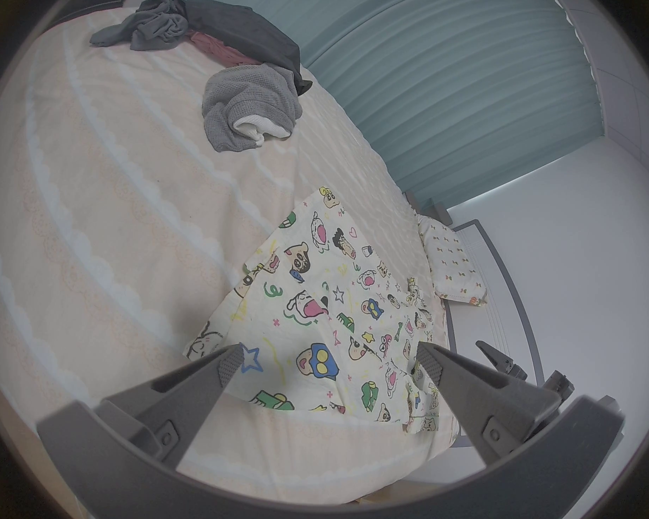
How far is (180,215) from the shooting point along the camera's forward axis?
0.458 feet

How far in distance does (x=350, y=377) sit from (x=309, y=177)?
0.33 meters

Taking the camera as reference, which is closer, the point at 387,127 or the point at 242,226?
the point at 242,226

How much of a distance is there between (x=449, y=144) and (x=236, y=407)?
5.879ft

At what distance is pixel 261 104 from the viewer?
0.20 metres

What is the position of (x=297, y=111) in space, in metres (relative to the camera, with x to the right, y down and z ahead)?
(-0.053, -0.282, 0.288)

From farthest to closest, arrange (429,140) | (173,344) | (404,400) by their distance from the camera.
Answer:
(429,140) → (404,400) → (173,344)

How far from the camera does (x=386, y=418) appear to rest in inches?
9.29

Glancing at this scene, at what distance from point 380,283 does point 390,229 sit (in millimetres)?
282

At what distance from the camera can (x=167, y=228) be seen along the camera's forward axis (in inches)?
5.02

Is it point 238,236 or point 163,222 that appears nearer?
point 163,222

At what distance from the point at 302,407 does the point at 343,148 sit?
2.193 ft

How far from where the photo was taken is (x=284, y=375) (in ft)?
0.47

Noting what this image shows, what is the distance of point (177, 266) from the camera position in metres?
0.13

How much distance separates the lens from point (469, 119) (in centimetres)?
91.8

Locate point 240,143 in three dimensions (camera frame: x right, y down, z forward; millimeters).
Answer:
(-116, -160, 214)

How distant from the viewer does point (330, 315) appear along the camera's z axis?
0.737ft

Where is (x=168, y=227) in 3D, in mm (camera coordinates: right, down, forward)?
(-136, -27, 129)

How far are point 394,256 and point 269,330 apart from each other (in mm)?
470

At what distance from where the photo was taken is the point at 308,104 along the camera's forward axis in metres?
0.50

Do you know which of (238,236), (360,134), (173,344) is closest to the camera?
(173,344)

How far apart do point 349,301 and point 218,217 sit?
8.50 inches

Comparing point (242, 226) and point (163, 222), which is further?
point (242, 226)
